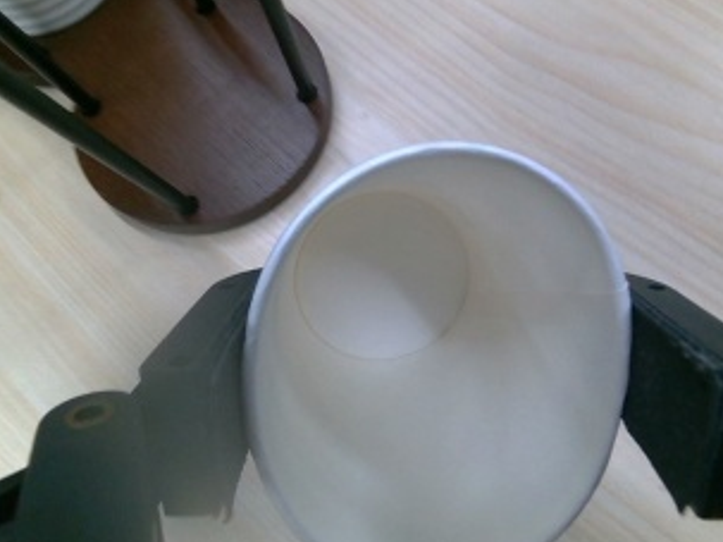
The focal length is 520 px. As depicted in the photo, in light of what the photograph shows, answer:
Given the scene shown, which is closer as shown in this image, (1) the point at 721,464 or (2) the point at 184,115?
(1) the point at 721,464

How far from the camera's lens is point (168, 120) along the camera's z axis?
0.694ft

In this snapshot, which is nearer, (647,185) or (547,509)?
(547,509)

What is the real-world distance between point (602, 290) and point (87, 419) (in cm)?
7.8

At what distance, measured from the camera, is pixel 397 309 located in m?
0.145

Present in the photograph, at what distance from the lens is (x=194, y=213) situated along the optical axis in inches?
7.91

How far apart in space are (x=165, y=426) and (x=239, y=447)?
14 mm

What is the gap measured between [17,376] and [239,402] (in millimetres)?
174

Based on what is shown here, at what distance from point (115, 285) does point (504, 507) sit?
0.578 ft

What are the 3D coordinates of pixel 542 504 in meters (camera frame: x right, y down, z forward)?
(0.030, 0.039, 0.085)

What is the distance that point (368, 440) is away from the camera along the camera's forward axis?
105mm

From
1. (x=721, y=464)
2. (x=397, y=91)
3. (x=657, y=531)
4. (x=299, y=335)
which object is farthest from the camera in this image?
(x=397, y=91)

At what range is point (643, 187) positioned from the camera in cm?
19.1

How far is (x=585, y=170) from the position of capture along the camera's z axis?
0.196 meters

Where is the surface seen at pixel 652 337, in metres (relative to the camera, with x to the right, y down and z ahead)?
(0.045, 0.010, 0.078)

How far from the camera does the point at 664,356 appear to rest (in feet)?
0.247

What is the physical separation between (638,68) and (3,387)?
0.280m

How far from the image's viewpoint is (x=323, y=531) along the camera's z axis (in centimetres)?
7.8

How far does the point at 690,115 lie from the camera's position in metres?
0.195

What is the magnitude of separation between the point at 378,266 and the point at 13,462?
0.164 m

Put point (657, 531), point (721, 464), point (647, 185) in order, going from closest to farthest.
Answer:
point (721, 464)
point (657, 531)
point (647, 185)

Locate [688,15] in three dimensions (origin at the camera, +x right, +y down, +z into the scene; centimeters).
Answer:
(13.4, -10.5, 20.5)
